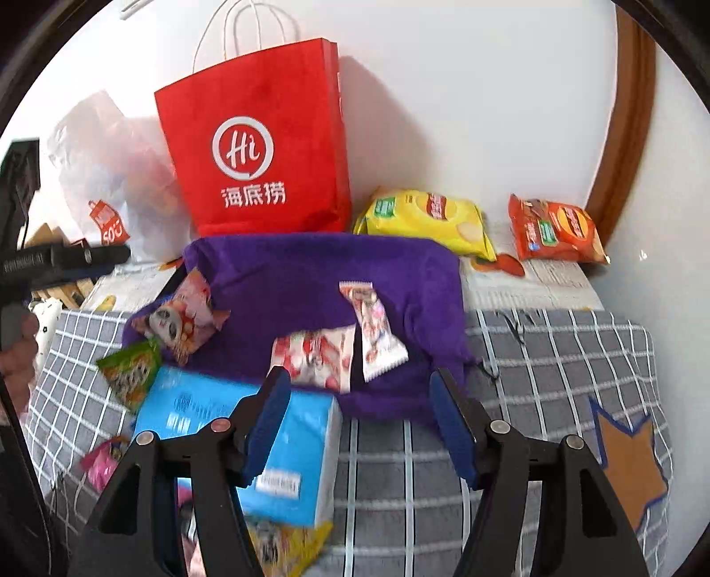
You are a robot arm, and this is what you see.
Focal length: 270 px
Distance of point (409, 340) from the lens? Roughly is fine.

The depth is 25 centimeters.

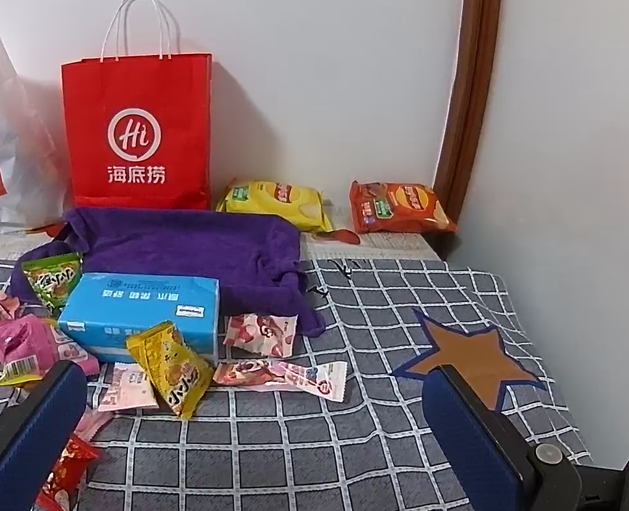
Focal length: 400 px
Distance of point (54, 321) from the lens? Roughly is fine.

The depth is 33 centimeters.

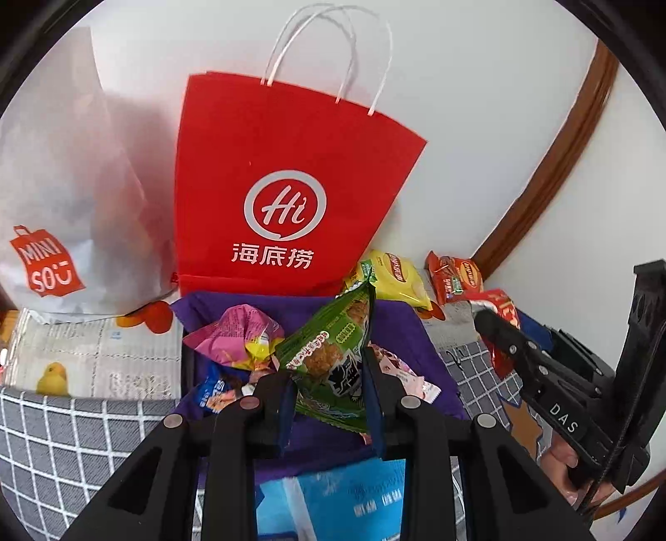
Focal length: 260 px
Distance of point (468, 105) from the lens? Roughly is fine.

The depth is 28 centimeters.

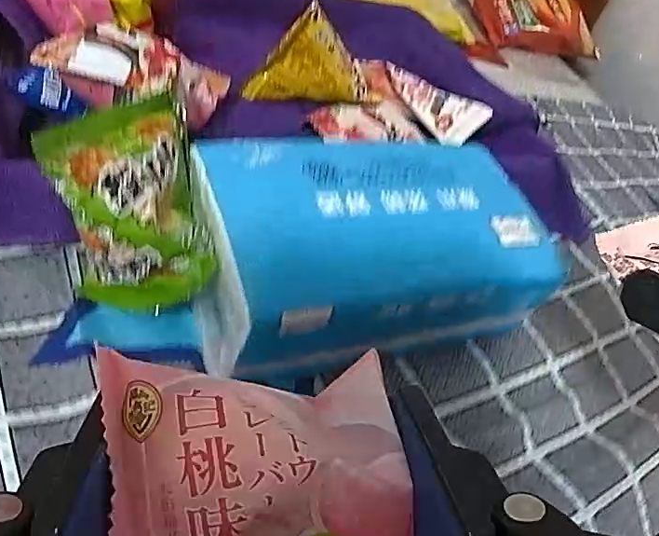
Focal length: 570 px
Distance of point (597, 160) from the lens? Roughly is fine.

The depth is 45 centimeters.

